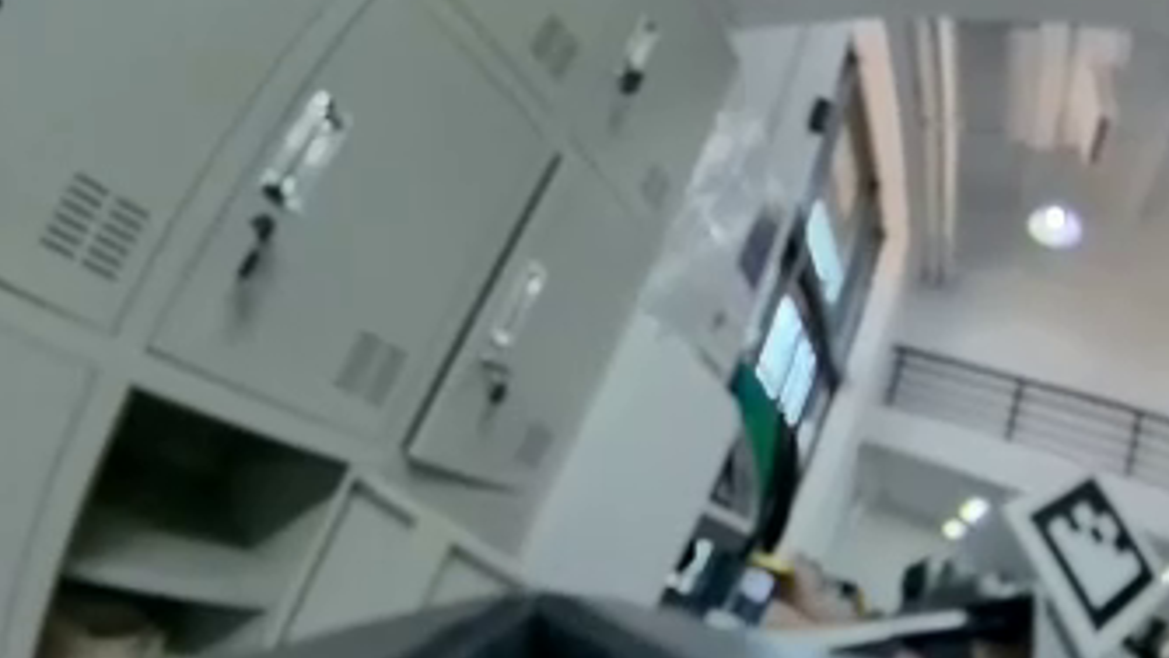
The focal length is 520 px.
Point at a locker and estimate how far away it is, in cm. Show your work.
Location: (558, 264)
Opposite edges: (471, 478), (612, 196)
Size in pixels = √((612 - 471)² + (478 - 196)²) = 315 px
Real size ≈ 42.5 cm
Depth = focal length × real size / size in pixels = 520 × 42.5 / 315 = 70.2 cm
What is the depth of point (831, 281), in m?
4.137
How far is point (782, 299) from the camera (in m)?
3.077
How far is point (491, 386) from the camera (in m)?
0.621
